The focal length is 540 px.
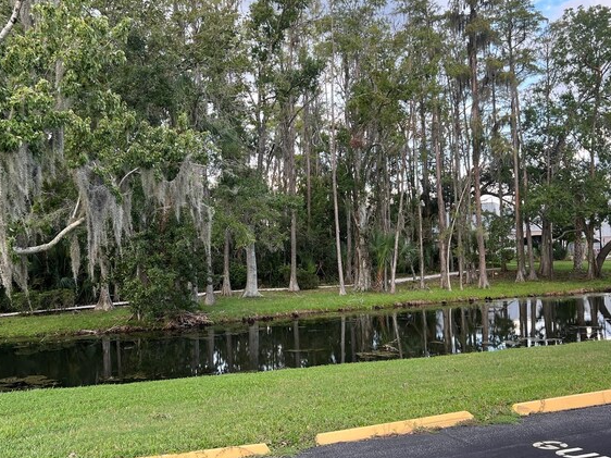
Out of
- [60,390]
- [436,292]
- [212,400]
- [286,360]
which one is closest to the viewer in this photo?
[212,400]

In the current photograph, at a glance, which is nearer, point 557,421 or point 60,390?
point 557,421

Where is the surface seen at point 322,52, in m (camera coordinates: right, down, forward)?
(0.93, -9.84, 30.53)

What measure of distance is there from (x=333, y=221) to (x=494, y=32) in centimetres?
1527

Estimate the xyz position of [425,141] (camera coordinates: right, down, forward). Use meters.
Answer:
(7.82, -5.67, 35.73)

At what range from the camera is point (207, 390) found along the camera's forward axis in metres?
7.99

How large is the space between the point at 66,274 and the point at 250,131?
1279 centimetres

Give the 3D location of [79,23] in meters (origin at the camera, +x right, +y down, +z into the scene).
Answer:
(-3.84, -3.49, 9.18)

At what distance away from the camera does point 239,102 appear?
27184 millimetres

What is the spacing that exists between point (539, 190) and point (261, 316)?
19606 mm

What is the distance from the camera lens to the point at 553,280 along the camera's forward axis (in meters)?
33.6

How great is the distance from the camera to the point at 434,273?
1714 inches

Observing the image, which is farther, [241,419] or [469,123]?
[469,123]

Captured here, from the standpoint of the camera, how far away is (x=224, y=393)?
7.63m

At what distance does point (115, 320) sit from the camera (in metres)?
19.8

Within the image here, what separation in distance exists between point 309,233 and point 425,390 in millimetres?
28833

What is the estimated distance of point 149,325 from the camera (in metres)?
19.0

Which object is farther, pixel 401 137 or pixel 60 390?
pixel 401 137

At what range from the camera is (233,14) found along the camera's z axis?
2352 cm

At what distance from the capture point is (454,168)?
113ft

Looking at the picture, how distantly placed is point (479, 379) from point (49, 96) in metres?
7.78

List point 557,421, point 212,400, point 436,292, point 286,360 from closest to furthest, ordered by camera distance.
point 557,421 → point 212,400 → point 286,360 → point 436,292

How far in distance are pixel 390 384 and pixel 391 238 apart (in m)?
21.2
